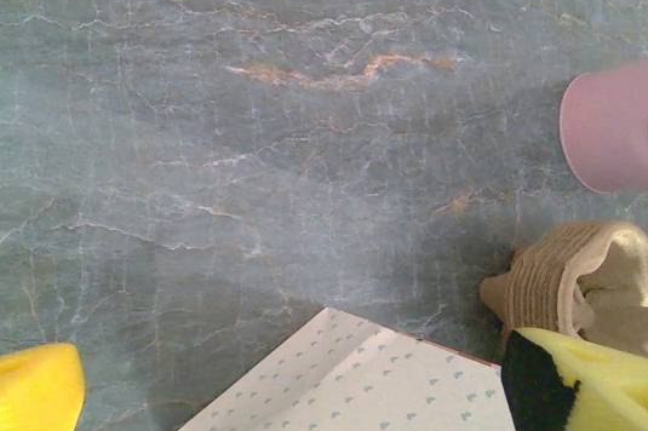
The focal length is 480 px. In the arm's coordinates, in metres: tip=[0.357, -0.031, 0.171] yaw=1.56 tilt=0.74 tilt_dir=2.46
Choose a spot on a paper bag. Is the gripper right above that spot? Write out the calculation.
Paper bag: at (351, 394)
Going straight down, the gripper lands at: (134, 281)
Error right in the image ≈ 0.069 m
Error up in the image ≈ -0.042 m
Image right, in the arm's axes = (cos(yaw), sin(yaw)) = (cos(1.56), sin(1.56)) = (0.011, 1.000)
Image up, in the arm's axes = (-sin(yaw), cos(yaw)) = (-1.000, 0.011)
Move = error right × image right + error up × image up = 0.069 × (0.011, 1.000) + (-0.042) × (-1.000, 0.011) = (0.043, 0.069) m
Target = tip + move = (0.357, -0.031) + (0.043, 0.069) = (0.400, 0.038) m
Distance to move = √(0.043² + 0.069²) = 0.081 m
Lined up (within 0.02 m)? 0.081 ≥ 0.02, so no
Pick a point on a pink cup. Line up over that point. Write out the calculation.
Pink cup: at (609, 107)
Going straight down, the gripper lands at: (134, 281)
Error right in the image ≈ 0.336 m
Error up in the image ≈ 0.114 m
Image right, in the arm's axes = (cos(yaw), sin(yaw)) = (cos(1.56), sin(1.56)) = (0.011, 1.000)
Image up, in the arm's axes = (-sin(yaw), cos(yaw)) = (-1.000, 0.011)
Move = error right × image right + error up × image up = 0.336 × (0.011, 1.000) + 0.114 × (-1.000, 0.011) = (-0.110, 0.337) m
Target = tip + move = (0.357, -0.031) + (-0.110, 0.337) = (0.247, 0.306) m
Distance to move = √((-0.110)² + 0.337²) = 0.354 m
Lined up to begin with (within 0.02 m)? 0.354 ≥ 0.02, so no
